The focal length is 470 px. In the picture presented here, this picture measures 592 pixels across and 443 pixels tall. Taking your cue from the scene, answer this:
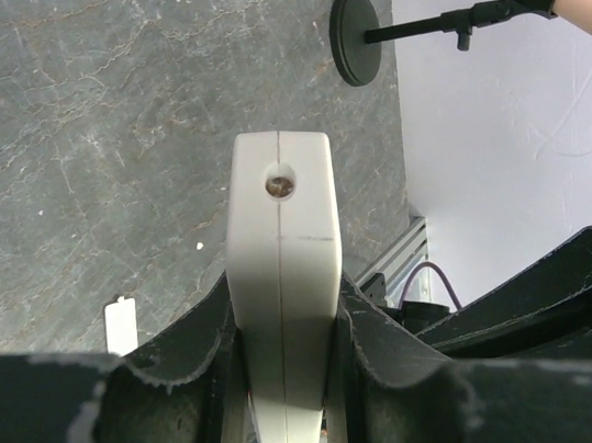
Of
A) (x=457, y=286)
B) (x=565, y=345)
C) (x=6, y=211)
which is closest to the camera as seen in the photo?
(x=565, y=345)

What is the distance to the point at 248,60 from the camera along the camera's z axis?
430mm

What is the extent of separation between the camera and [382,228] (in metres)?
0.711

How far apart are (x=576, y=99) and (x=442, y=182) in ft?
0.765

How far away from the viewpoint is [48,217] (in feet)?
0.936

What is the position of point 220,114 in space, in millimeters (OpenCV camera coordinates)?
(-65, -93, 405)

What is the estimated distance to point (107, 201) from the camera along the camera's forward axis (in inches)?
12.53

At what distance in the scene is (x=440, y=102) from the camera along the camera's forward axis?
0.761 metres

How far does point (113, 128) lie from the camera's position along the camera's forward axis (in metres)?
0.319

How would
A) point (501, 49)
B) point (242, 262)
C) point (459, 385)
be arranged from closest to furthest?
point (459, 385)
point (242, 262)
point (501, 49)

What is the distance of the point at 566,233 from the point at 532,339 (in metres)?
0.647

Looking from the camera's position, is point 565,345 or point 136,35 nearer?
point 565,345

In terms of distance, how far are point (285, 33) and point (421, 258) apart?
0.502m

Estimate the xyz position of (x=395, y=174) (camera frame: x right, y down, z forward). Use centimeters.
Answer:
(15.7, -7.4, 74.5)

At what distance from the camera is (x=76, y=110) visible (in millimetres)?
295

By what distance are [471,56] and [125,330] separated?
63.5 centimetres

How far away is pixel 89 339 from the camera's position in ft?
1.030

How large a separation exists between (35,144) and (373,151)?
47.9 cm

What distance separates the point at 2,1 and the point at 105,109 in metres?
0.082

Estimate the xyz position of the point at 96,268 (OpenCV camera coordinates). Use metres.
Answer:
(-0.133, 0.031, 0.314)

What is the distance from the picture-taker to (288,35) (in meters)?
0.479

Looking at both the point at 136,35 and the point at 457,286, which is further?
the point at 457,286

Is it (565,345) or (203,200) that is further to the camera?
(203,200)
